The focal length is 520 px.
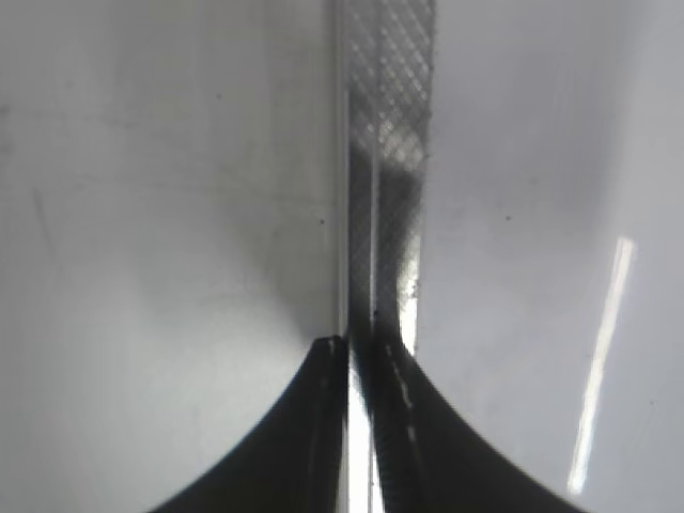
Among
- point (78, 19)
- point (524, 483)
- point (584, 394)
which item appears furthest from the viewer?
point (584, 394)

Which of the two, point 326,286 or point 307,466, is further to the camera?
point 326,286

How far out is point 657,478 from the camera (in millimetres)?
152

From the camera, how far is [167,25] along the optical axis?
0.096 m

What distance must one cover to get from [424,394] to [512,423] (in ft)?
0.175

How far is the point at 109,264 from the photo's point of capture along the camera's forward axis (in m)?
0.111

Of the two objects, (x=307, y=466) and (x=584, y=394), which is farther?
(x=584, y=394)

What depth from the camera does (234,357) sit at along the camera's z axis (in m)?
0.122

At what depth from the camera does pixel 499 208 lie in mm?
111

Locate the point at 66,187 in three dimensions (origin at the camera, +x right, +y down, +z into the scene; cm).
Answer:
(-5.3, -1.0, 10.2)

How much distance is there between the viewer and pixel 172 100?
10.1 cm

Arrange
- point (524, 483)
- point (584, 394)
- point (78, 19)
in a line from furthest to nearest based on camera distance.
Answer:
point (584, 394)
point (78, 19)
point (524, 483)

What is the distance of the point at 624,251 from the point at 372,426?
0.070 metres

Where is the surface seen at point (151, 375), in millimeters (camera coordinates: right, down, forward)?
(-43, 31, 119)

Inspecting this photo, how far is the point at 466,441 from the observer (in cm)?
7.8

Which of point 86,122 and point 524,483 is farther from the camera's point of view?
point 86,122

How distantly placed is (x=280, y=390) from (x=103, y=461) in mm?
44

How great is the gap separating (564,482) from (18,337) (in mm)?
141

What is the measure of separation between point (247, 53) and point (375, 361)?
70 mm

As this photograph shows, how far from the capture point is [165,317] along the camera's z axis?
11.7 centimetres

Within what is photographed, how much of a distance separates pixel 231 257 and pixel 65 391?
1.85 inches

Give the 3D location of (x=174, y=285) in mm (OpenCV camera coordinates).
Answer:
(-37, 10, 115)

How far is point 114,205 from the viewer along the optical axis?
0.349 ft
